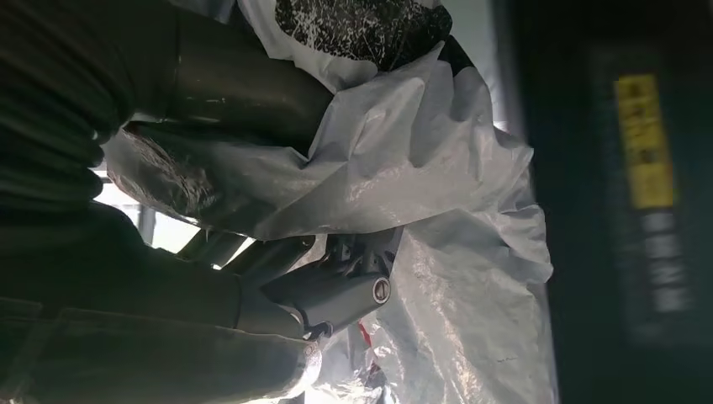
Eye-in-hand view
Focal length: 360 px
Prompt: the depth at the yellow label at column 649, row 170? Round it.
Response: 8in

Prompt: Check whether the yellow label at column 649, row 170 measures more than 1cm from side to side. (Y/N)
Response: Y

